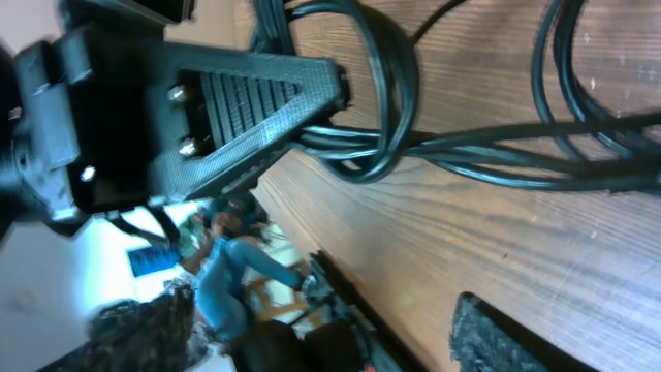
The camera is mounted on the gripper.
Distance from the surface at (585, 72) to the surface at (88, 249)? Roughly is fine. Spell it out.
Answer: Three thousand eight hundred twenty-eight millimetres
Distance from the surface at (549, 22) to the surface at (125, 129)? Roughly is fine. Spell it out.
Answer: Two hundred eighteen millimetres
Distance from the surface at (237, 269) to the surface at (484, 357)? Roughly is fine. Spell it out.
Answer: Two thousand forty millimetres
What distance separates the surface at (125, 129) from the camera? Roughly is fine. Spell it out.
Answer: One hundred thirty millimetres
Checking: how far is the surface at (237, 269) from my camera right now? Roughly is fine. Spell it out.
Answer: One thousand nine hundred eighty millimetres
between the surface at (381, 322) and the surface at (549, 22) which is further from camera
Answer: The surface at (381, 322)
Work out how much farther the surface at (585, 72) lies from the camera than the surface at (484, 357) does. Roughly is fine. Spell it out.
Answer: Ninety-four millimetres
